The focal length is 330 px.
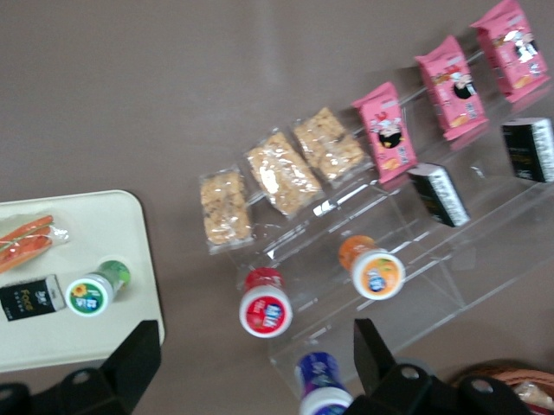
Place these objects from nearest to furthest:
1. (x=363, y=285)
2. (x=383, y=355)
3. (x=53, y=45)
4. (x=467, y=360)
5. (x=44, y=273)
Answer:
1. (x=383, y=355)
2. (x=363, y=285)
3. (x=53, y=45)
4. (x=44, y=273)
5. (x=467, y=360)

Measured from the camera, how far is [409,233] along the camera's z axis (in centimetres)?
52.6

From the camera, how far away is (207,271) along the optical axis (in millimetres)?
525

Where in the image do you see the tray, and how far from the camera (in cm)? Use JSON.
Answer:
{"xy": [113, 217], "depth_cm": 50.1}

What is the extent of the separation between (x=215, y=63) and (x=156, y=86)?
0.299 feet

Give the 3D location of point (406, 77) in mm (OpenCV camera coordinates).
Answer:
(185, -193, 489)

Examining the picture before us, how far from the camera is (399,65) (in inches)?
19.11

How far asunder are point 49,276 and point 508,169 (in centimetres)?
72.6

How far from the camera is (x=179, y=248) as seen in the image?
517 millimetres

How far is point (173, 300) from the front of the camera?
20.89 inches

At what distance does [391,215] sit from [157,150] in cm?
37.0

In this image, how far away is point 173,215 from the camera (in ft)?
1.66

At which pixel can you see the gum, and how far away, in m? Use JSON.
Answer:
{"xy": [93, 292], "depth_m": 0.433}

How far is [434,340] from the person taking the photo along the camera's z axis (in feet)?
1.86

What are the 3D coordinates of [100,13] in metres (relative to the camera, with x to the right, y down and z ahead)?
(-0.248, -0.268, 0.454)

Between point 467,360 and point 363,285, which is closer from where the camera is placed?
point 363,285

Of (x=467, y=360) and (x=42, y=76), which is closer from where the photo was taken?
(x=42, y=76)

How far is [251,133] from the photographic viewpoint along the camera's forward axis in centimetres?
49.2

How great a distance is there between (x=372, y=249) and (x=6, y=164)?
0.53 m
